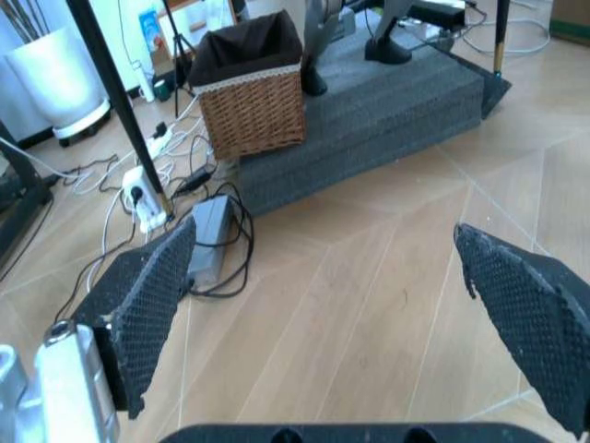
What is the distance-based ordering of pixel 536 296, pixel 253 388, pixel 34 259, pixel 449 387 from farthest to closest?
1. pixel 34 259
2. pixel 253 388
3. pixel 449 387
4. pixel 536 296

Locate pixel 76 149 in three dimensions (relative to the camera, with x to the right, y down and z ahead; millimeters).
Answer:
(-1445, -358, 1980)

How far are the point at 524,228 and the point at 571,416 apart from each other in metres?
0.725

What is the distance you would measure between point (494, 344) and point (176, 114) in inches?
69.72

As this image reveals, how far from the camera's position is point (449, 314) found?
0.587m

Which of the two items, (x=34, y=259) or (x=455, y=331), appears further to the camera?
(x=34, y=259)

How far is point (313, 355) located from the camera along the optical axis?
0.615 metres

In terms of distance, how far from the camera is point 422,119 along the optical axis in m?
0.892

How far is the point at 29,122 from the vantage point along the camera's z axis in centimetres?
227.7

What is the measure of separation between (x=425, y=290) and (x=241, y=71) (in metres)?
0.615

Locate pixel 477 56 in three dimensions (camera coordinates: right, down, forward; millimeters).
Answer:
(754, -500, 1208)

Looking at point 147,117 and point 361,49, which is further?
point 147,117

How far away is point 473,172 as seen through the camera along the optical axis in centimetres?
80.7

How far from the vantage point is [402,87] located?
0.969 meters

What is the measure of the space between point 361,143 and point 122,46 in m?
2.140

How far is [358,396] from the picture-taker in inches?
21.38

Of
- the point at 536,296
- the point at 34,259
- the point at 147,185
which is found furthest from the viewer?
the point at 34,259

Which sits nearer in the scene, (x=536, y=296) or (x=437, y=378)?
(x=536, y=296)

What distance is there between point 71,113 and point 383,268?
2200 millimetres

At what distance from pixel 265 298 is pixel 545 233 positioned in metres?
0.633

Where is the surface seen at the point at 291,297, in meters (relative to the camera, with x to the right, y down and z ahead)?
(-0.002, 0.139, 0.722)

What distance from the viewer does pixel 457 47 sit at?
4.291 feet

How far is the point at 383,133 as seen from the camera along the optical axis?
2.931ft
